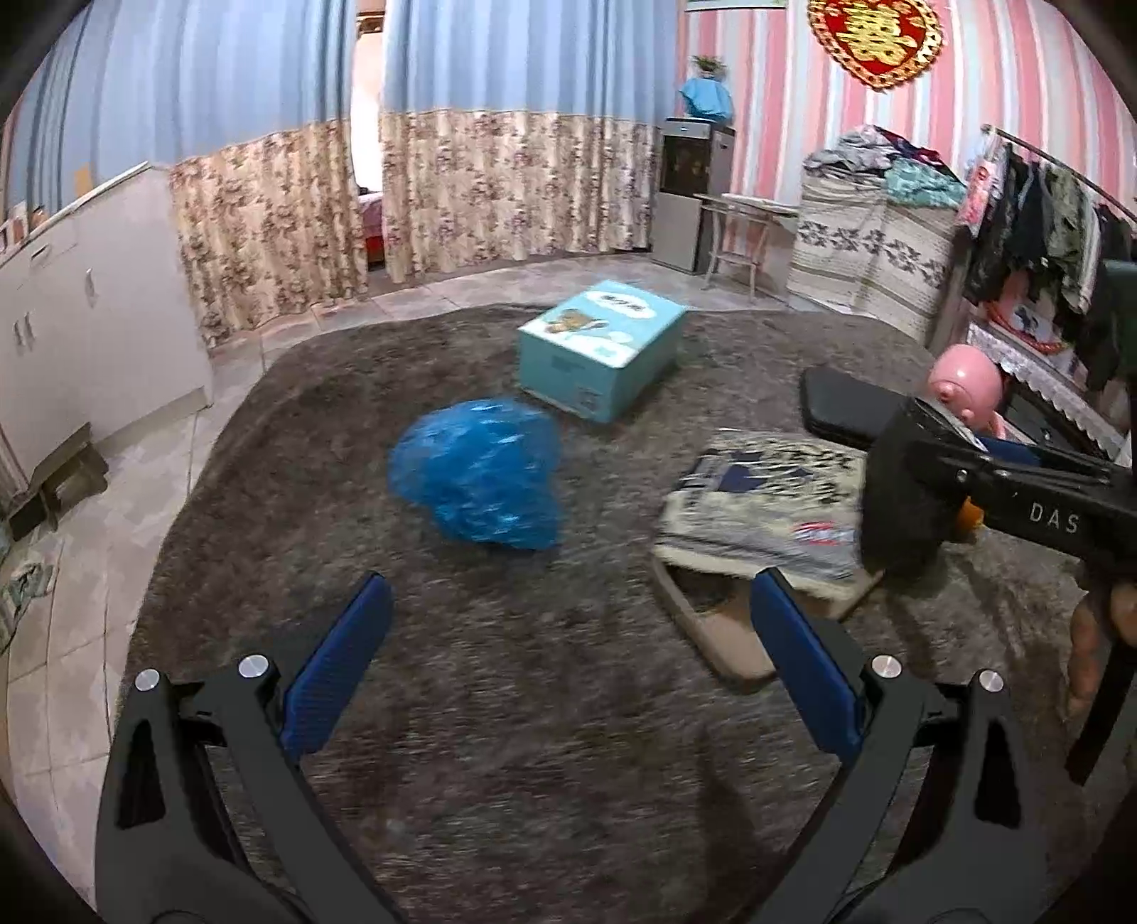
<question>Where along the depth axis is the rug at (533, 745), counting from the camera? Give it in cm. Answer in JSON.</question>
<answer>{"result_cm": 12.2}</answer>
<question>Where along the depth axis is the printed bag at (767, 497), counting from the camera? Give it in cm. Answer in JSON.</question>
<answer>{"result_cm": 18.8}</answer>
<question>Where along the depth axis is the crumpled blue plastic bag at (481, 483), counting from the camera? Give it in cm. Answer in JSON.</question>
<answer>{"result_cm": 16.5}</answer>
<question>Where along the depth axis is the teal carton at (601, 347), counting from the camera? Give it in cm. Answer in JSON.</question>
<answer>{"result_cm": 25.2}</answer>
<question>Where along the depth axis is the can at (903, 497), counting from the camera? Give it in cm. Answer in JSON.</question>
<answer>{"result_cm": 16.4}</answer>
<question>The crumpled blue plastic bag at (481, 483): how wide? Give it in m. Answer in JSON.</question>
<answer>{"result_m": 0.071}</answer>
